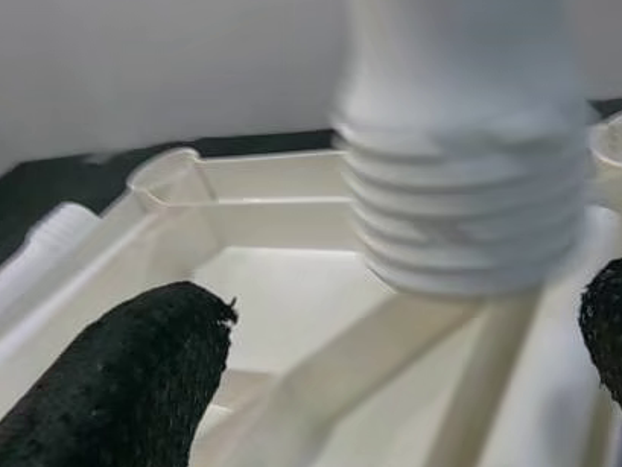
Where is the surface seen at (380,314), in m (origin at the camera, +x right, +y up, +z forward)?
(0.027, -0.031, 0.238)

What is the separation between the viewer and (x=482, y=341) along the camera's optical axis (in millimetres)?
195

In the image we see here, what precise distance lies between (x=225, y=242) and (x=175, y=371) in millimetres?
272

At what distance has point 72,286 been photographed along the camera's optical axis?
13.83 inches

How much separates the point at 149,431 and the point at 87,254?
33.3 centimetres

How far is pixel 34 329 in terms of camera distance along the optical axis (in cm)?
31.6

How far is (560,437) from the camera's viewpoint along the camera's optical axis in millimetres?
142

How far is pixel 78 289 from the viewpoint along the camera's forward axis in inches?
13.33

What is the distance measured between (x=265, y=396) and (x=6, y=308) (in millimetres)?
214

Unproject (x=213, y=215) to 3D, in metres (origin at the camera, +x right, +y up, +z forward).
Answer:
(-0.055, 0.010, 0.359)

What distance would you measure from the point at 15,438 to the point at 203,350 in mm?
34

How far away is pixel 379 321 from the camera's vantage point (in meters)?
0.237

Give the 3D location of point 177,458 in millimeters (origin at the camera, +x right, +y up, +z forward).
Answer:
(-17, -29, 81)

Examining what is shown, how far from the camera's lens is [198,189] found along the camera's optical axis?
0.382m

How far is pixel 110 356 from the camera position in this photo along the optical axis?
0.072 meters

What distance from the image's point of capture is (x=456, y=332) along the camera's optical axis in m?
0.231

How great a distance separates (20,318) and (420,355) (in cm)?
23.0
